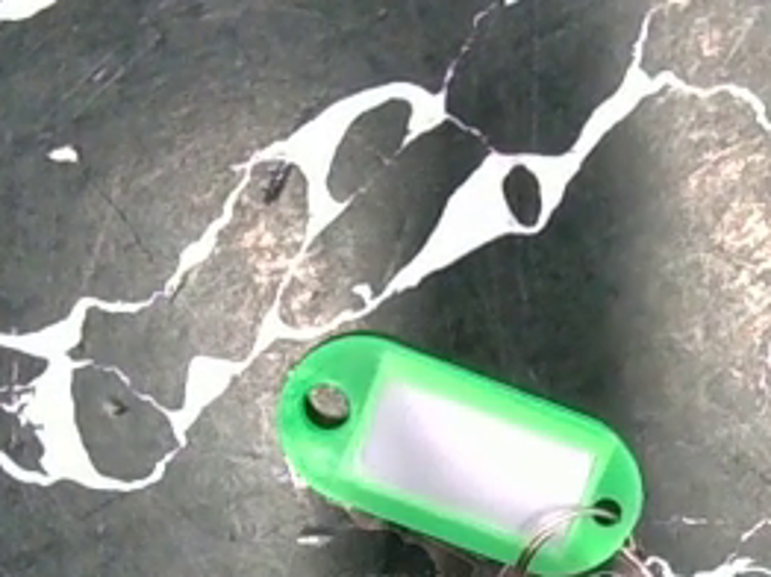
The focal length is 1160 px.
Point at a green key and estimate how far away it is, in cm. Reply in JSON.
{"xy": [472, 463], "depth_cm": 15.0}
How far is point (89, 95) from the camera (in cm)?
14.0
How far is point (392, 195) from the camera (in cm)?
14.3
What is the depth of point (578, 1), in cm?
13.4
